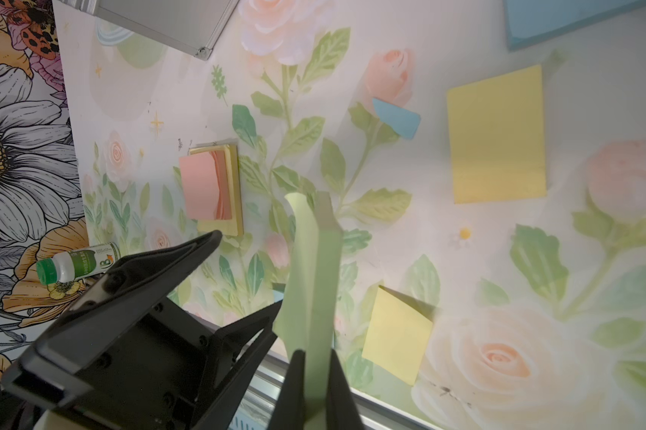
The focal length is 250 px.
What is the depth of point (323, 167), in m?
0.254
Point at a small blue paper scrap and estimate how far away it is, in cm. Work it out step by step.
Pixel: (404, 121)
Edges: (376, 112), (417, 128)
Size in pixels = sqrt((417 - 376)^2 + (128 - 112)^2) = 44 px
Real size ≈ 3.7 cm
Distance from the camera = focal length * real size / size in pixels = 250 * 3.7 / 44 = 21.0 cm
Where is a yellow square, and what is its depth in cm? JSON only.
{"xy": [495, 107], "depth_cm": 17.3}
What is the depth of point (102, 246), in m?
0.497
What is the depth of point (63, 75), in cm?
51.8
